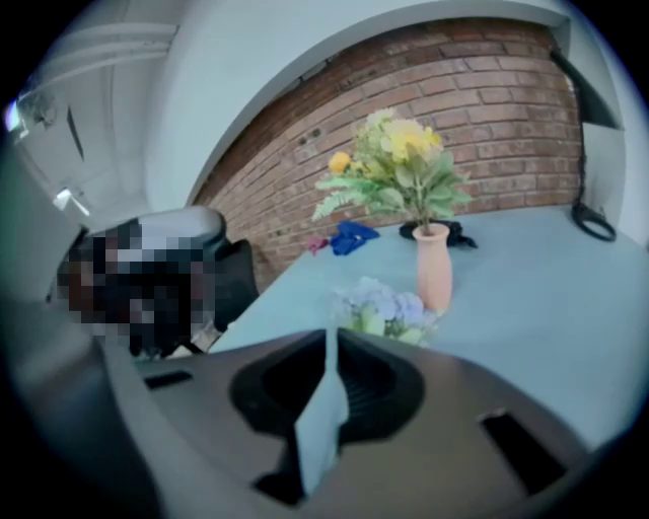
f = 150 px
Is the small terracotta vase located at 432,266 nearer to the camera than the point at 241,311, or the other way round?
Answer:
The small terracotta vase located at 432,266 is closest.
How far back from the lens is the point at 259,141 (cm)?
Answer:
Maybe 61.3 cm.
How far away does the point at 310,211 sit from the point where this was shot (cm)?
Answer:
I'd estimate 70.7 cm.
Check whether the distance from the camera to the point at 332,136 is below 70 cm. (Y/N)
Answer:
Y
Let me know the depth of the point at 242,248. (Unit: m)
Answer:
That's 0.962 m.
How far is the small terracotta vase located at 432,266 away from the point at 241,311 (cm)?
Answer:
Just about 106.4 cm.
